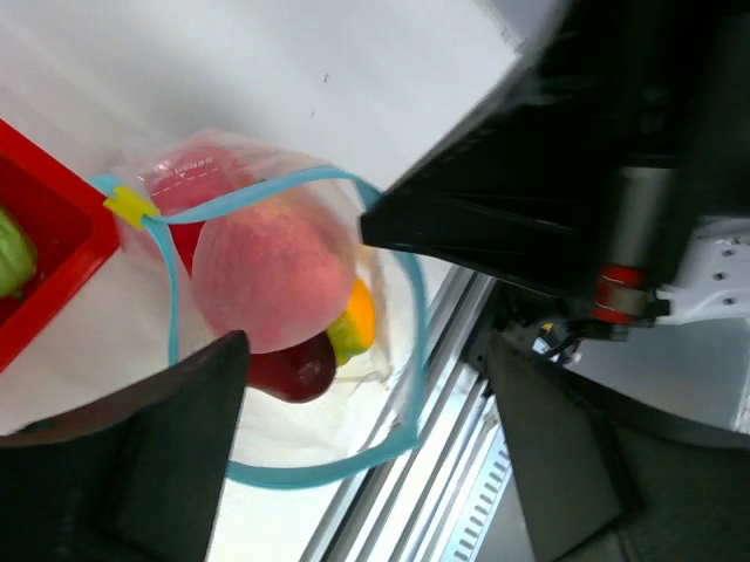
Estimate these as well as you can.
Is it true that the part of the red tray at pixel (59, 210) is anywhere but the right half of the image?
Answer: Yes
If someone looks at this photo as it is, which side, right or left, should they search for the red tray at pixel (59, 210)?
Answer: Left
